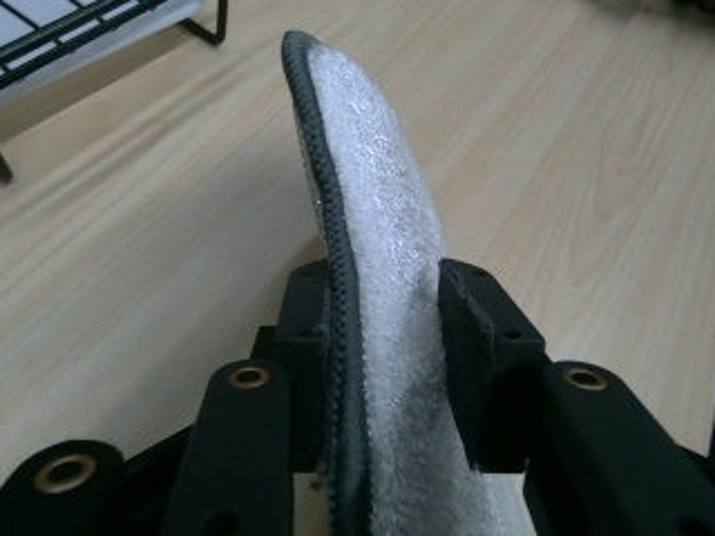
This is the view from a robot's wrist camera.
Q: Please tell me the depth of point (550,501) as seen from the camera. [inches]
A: 2.7
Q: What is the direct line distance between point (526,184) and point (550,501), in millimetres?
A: 180
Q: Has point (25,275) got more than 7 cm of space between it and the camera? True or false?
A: true
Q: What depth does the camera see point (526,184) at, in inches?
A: 8.9
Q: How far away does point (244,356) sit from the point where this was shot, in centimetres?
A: 15.3
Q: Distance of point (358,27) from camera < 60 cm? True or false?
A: true
